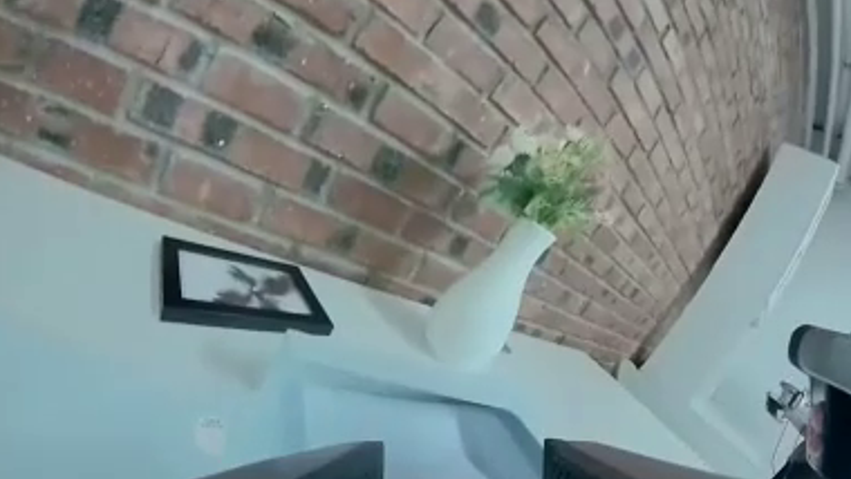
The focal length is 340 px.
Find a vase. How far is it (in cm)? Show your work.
Location: (469, 325)
Edge pixels: (462, 277), (517, 308)
Span in the image = √((517 - 462)² + (308 - 277)²) = 63 px
Actual span ≈ 7.7 cm
Depth = focal length · actual span / span in the image = 340 · 7.7 / 63 = 41.6 cm
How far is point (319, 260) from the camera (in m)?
0.444
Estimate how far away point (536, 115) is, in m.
0.509
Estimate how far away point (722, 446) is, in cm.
108.0
